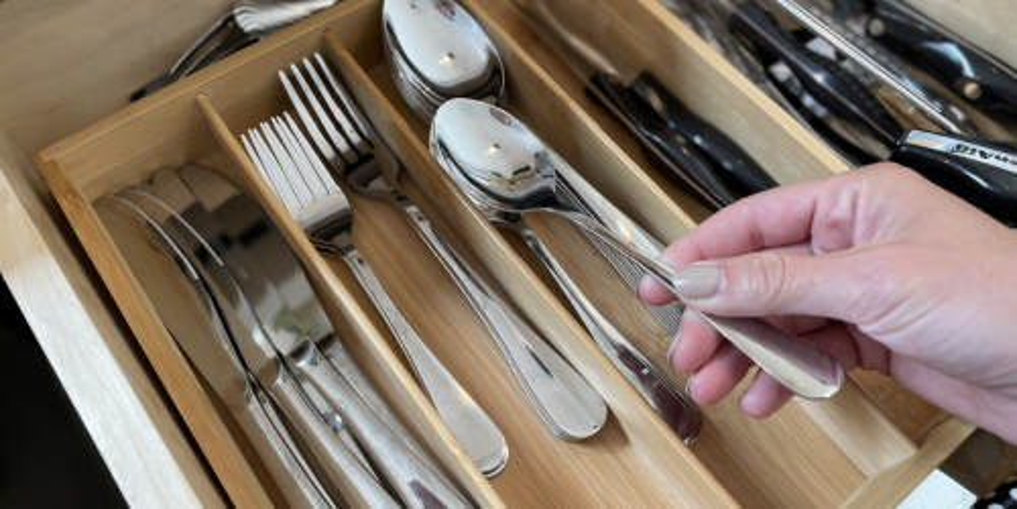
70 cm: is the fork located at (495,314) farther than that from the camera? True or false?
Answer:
false
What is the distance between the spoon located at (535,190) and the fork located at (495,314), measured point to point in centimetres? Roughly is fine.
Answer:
5
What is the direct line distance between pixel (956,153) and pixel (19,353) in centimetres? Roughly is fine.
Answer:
35
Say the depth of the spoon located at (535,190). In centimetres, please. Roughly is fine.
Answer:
32
